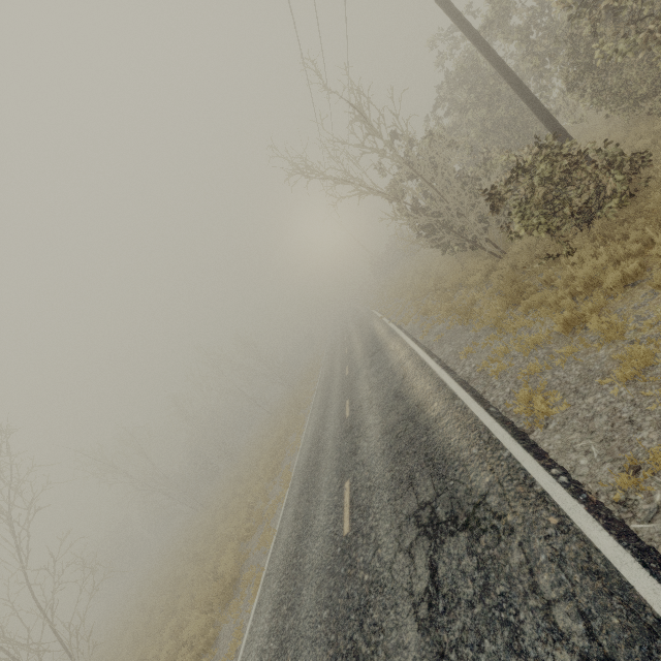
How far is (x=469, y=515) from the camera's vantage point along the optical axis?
4.58 m

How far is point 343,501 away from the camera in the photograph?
7.87 m

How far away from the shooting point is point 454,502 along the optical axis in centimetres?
497

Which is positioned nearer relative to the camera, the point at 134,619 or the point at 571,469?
the point at 571,469

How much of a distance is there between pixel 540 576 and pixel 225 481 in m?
30.2

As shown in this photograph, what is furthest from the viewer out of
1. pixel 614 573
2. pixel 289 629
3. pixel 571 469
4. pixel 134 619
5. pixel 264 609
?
pixel 134 619

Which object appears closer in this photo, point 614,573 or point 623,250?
point 614,573

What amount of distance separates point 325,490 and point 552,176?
9531 mm

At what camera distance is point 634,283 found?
18.0 ft

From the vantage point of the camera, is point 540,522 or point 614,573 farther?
point 540,522

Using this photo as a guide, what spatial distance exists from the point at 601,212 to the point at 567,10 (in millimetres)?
3923

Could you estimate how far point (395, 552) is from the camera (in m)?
5.21

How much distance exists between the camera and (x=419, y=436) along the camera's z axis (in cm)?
719

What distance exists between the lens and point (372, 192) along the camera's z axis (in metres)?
11.7

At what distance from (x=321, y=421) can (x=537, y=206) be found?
39.2 ft

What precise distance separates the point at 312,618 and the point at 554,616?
433 centimetres

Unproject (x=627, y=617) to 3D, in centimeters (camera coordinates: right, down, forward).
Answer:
(237, 229, 264)

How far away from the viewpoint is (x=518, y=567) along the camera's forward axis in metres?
3.56

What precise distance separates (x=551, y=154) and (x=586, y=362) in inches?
199

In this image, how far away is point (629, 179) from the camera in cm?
690

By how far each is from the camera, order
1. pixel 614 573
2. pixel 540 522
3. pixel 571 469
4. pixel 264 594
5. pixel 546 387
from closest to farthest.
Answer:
pixel 614 573
pixel 540 522
pixel 571 469
pixel 546 387
pixel 264 594

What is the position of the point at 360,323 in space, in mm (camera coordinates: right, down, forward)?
(2724, -600, 29547)

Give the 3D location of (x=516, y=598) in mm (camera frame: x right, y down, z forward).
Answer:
(1892, 2719, 3354)
